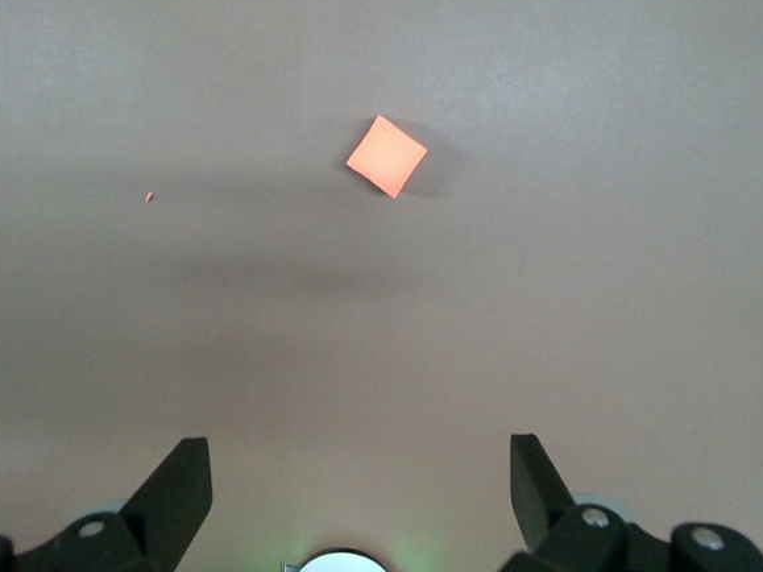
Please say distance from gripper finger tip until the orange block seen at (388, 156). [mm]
395

